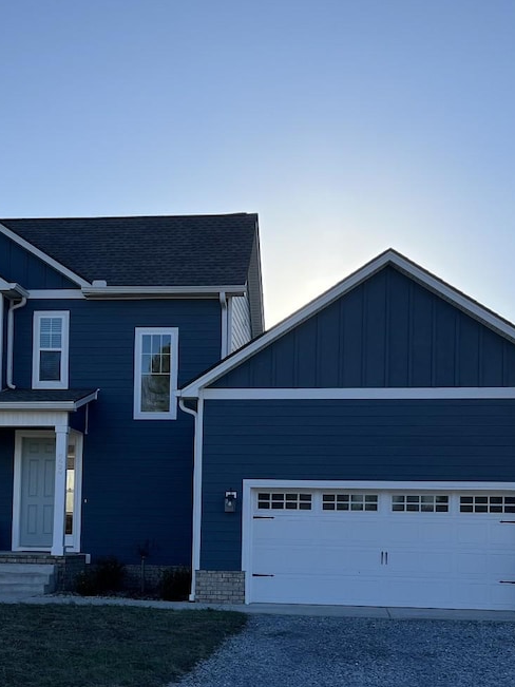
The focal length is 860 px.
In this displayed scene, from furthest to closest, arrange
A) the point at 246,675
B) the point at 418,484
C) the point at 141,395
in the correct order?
the point at 141,395 → the point at 418,484 → the point at 246,675

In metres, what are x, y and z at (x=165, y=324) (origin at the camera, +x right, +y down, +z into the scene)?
(-2.04, -0.38, 19.19)

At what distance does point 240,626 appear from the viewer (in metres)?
12.7

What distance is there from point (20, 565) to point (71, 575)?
3.45 ft

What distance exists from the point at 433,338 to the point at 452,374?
2.51 feet

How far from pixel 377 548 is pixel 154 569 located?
15.7 feet

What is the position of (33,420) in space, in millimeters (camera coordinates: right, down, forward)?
(-4549, 1559, 17257)

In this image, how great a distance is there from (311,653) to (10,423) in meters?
9.29

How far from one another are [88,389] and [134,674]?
35.9ft

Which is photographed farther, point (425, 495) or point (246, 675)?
point (425, 495)

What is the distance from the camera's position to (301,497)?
16.4m

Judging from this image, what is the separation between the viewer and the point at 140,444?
18615 mm

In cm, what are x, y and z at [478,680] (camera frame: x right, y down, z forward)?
(239, 362, 900)

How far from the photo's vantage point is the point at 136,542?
712 inches

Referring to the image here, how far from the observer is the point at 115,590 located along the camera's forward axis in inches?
666

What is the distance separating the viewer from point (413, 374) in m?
16.6

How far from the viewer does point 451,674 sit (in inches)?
364

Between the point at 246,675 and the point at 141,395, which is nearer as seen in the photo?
the point at 246,675

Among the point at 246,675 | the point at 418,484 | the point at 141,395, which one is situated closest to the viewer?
the point at 246,675

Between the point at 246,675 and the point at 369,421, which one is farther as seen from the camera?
the point at 369,421

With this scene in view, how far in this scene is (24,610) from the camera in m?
13.0

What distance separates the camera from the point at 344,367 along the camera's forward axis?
657 inches

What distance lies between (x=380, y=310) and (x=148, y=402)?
5.46 m
